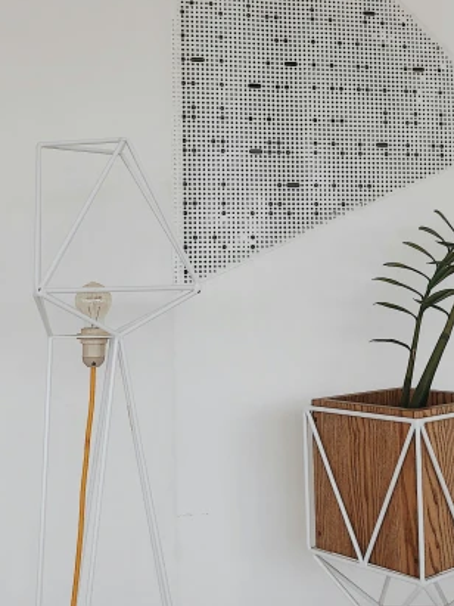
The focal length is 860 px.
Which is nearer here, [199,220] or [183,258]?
[183,258]

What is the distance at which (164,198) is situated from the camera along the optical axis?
1.70 meters

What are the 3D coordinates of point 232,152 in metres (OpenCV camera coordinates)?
(0.01, -0.30, 1.72)

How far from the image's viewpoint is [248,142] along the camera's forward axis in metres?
1.72

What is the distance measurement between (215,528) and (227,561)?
65 millimetres

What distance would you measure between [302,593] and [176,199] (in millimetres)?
804

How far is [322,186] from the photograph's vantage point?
1738 millimetres

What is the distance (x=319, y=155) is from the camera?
68.6 inches

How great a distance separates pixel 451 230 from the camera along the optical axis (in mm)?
1680

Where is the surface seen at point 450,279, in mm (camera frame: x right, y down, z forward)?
(457, -48, 1745)

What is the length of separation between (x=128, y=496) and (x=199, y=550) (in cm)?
17

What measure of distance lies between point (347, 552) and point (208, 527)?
35 cm

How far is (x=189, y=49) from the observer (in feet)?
5.65

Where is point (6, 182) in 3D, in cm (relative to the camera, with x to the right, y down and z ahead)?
(-43, -24, 169)

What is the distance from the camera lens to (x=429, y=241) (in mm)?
1748

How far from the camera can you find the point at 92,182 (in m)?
1.69

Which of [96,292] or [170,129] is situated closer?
[96,292]

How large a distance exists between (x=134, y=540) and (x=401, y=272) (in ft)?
2.41

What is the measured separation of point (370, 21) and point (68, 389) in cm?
97

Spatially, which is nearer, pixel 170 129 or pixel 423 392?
pixel 423 392

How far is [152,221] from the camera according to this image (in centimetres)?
170
